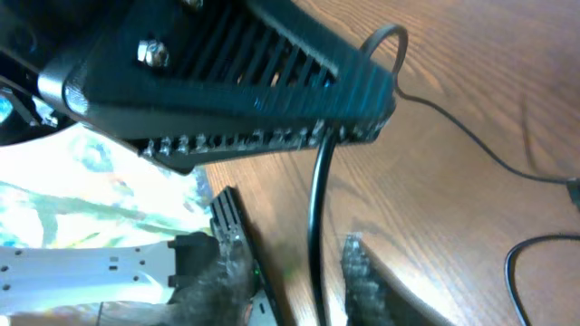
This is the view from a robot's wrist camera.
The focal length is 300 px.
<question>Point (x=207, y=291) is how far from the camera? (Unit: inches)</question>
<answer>It's about 2.5 in away.</answer>
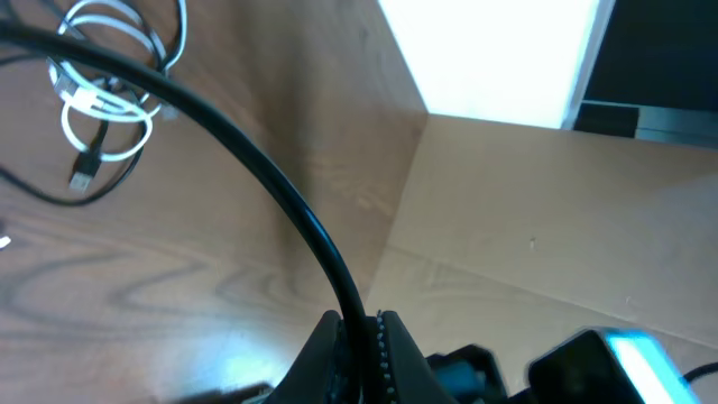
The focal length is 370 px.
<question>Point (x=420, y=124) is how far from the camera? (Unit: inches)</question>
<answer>It's about 41.2 in away.</answer>
